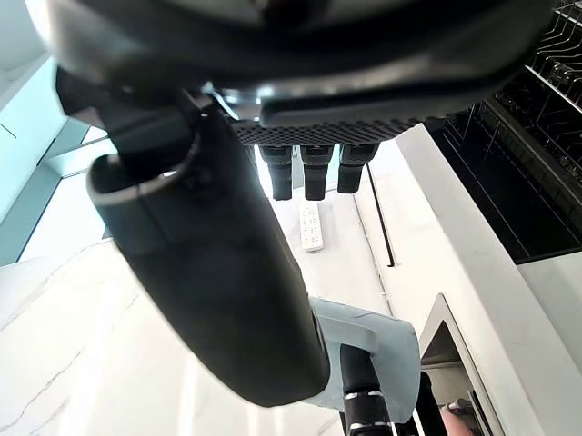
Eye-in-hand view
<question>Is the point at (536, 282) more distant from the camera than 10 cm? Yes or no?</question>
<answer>yes</answer>
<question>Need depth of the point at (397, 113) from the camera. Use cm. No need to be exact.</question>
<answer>about 6 cm</answer>
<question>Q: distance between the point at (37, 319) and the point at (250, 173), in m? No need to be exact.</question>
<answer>about 1.56 m</answer>
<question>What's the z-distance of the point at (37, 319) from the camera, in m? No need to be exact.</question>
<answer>about 1.13 m</answer>
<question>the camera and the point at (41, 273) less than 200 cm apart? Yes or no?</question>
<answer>yes</answer>
